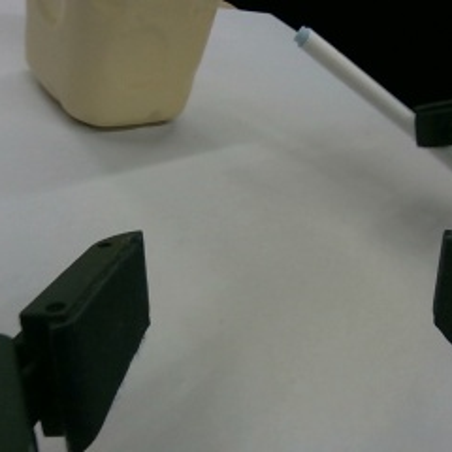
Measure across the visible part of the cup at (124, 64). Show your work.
Real size ≈ 10.0 cm
Opposite edges: (29, 64), (198, 64)
Size in pixels = 198 - 29 = 169 px
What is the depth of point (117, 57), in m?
0.210
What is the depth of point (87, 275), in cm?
7.7
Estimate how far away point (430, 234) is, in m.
0.318
